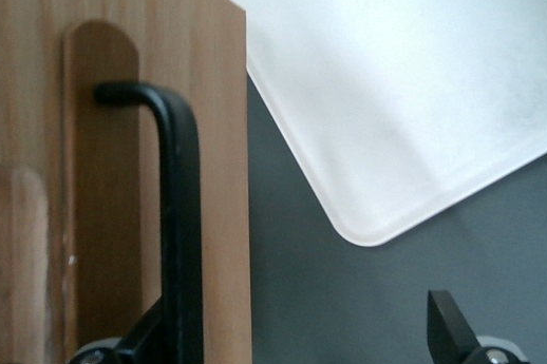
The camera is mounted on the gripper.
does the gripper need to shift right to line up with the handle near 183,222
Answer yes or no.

no

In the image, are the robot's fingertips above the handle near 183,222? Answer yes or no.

no

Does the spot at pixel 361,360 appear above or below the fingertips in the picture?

below

